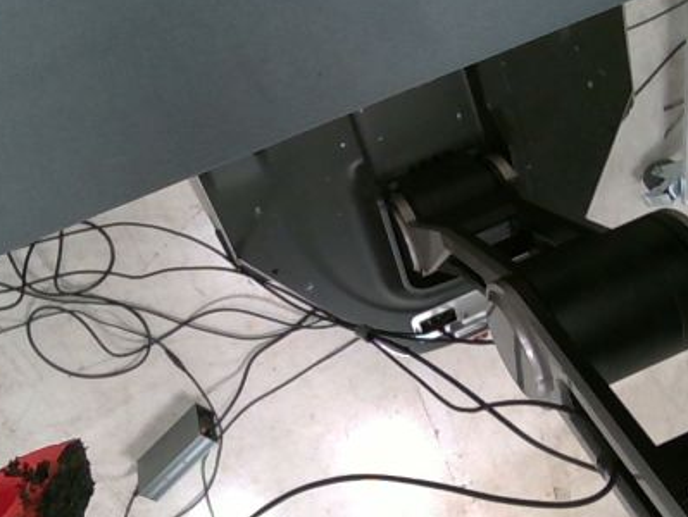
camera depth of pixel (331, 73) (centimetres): 26.1
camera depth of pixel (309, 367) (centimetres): 154.8
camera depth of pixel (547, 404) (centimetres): 56.2
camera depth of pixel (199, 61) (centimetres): 24.6
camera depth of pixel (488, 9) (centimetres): 26.6
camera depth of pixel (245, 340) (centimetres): 146.9
